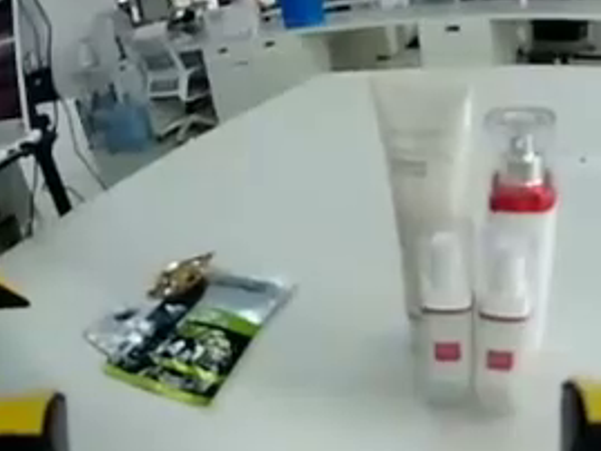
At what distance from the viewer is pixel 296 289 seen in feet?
1.35

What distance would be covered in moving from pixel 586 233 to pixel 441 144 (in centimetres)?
25.0

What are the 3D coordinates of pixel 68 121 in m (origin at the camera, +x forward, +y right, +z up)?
(1.998, -1.111, 0.475)

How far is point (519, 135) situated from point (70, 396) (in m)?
0.37

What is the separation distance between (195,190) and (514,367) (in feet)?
1.76

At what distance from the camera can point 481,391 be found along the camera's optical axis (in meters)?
0.24

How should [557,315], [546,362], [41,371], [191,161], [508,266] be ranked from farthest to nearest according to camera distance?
[191,161] → [41,371] → [557,315] → [546,362] → [508,266]

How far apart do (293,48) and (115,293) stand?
2542 millimetres

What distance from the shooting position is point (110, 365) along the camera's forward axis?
357 mm

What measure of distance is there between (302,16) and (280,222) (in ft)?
8.93

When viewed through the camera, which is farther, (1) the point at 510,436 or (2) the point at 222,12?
(2) the point at 222,12

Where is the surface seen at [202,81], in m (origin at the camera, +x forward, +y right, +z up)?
(3.458, -0.769, 1.109)

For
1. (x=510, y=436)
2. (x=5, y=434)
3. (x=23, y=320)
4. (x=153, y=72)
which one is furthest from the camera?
(x=153, y=72)

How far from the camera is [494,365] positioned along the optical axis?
22.9 cm

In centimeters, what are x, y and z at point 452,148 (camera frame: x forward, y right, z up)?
(23.2, 7.9, 3.9)

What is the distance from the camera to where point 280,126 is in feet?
2.88

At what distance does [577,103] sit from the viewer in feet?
2.28

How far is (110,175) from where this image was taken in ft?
10.34

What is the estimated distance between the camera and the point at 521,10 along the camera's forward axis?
2142mm

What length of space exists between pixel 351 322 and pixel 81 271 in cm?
34.1

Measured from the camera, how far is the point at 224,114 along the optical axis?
10.520ft

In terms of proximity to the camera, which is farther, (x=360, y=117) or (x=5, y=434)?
(x=360, y=117)
